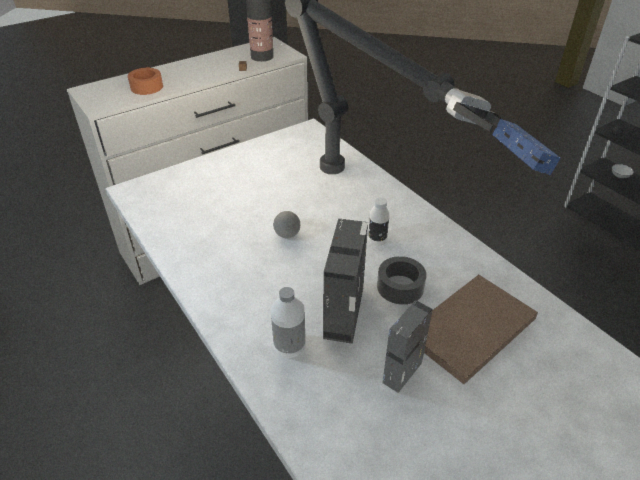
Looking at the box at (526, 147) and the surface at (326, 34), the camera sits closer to the box at (526, 147).
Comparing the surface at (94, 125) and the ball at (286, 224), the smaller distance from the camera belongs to the ball at (286, 224).
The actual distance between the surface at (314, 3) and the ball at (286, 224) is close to 0.6 meters.
